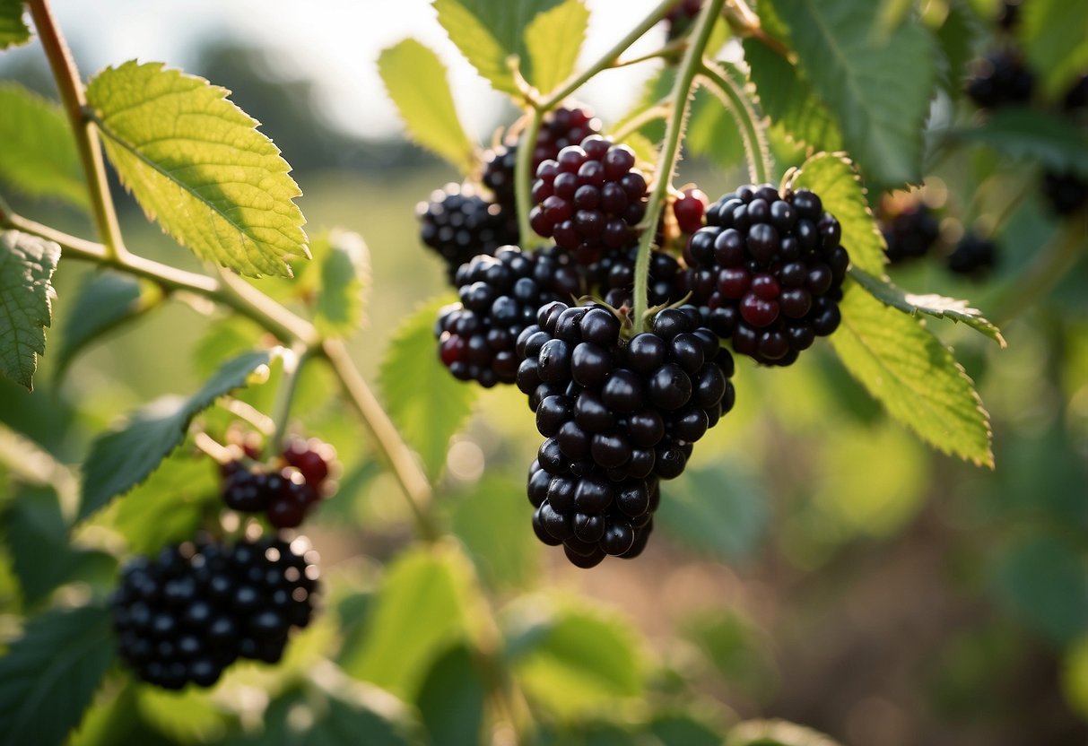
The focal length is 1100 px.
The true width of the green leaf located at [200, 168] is 0.7 inches.
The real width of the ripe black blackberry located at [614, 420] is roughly 0.8 inches.
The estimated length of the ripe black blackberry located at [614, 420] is 1.1 inches.
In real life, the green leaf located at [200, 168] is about 1.4 inches long.
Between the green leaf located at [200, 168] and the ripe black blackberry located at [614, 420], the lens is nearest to the ripe black blackberry.
